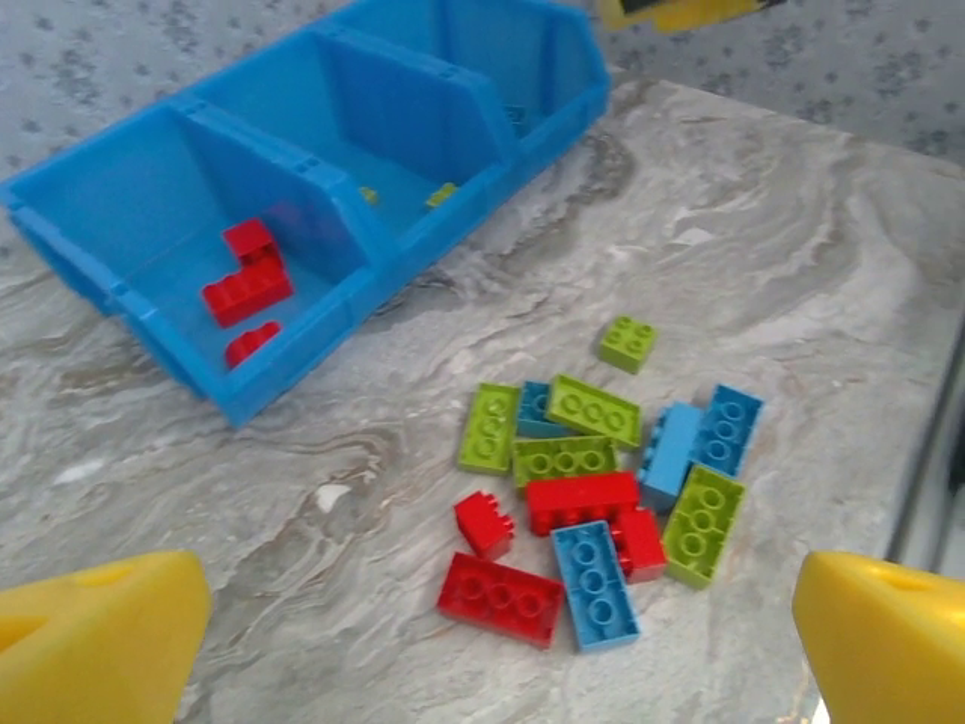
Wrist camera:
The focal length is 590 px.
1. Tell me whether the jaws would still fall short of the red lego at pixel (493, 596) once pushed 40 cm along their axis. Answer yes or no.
no
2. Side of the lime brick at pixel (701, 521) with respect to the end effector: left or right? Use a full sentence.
To center on the lime brick at pixel (701, 521), the arm must translate right.
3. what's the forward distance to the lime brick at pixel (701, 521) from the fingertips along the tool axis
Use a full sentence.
Ignoring sideways offset, the lime brick at pixel (701, 521) is ahead of the fingertips along the tool axis by 20.4 cm.
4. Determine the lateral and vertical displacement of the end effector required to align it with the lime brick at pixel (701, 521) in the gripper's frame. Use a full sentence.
The in-plane displacement from the gripper axis to the lime brick at pixel (701, 521) amounts to 12.0 cm to the right and 16.0 cm down.
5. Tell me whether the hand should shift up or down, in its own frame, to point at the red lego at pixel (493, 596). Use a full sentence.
To aim directly at the red lego at pixel (493, 596), the end effector must shift, in its own frame, down.
